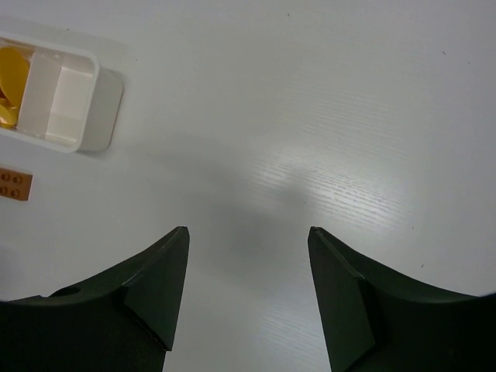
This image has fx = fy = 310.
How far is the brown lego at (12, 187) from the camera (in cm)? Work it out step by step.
Actual size: about 3.2 cm
Edges: (10, 197), (17, 171)
Apparent size = sqrt((17 - 10)^2 + (197 - 171)^2) = 27 px
Depth = focal length * actual size / apparent size = 310 * 3.2 / 27 = 36.7 cm
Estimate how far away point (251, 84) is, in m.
0.325
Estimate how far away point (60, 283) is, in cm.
35.6
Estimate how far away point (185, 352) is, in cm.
33.8
